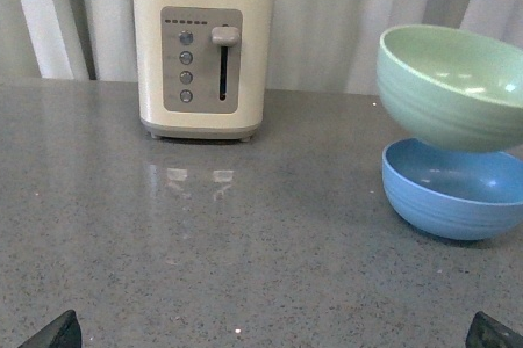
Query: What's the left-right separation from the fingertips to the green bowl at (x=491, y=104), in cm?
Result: right by 16.6 centimetres
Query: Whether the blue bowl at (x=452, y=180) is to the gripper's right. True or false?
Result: true
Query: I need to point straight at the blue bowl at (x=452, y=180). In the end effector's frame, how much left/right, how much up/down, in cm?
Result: right by 21.8 centimetres / down by 11.8 centimetres
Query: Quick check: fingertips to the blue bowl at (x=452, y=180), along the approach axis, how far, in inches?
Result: ~13.7 inches
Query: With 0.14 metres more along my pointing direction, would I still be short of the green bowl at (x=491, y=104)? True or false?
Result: true
